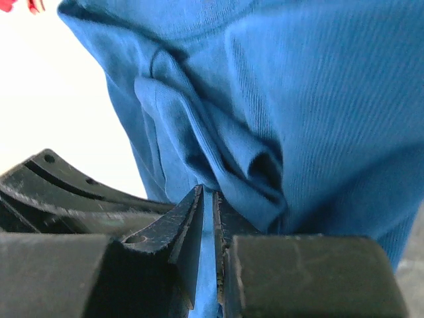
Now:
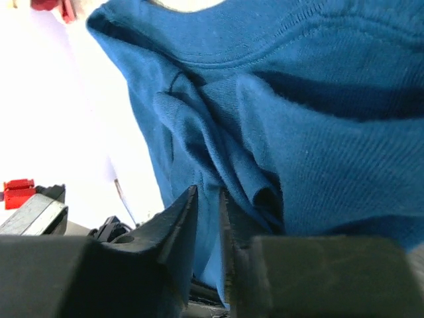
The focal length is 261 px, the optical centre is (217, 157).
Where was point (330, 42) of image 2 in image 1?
out of view
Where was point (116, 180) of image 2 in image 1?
hidden
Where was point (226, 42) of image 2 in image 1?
out of view
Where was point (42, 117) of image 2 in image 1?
[15, 129]
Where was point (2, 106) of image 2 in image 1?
out of view
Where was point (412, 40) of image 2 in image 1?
out of view
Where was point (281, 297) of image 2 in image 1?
on the gripper
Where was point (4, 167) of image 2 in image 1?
out of view
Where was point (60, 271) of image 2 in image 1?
on the gripper
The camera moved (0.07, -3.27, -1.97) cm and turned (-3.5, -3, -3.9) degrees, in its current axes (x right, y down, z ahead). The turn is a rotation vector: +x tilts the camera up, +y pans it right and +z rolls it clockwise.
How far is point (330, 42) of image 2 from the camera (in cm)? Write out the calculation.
In image 1: out of view, so can't triangulate
Depth ~ 7.9 cm
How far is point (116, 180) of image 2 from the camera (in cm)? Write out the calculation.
In image 1: hidden, so can't triangulate
Depth ~ 82.3 cm
